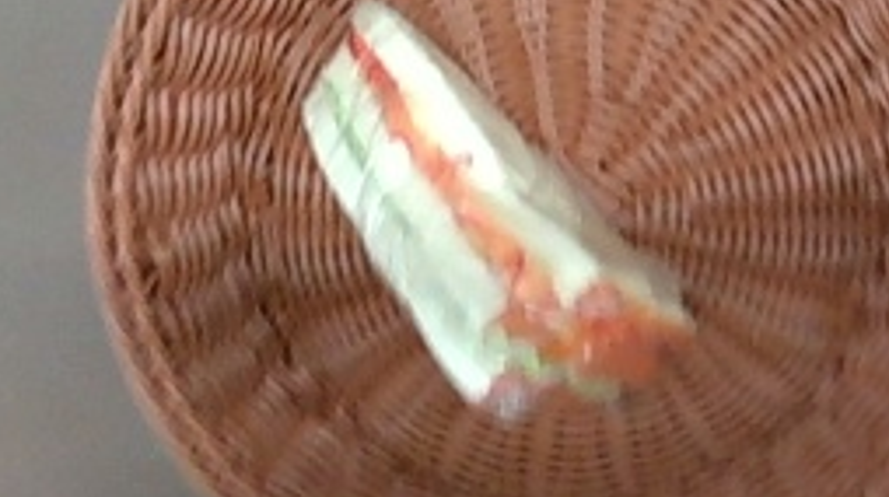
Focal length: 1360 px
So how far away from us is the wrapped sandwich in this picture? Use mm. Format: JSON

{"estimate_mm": 356}

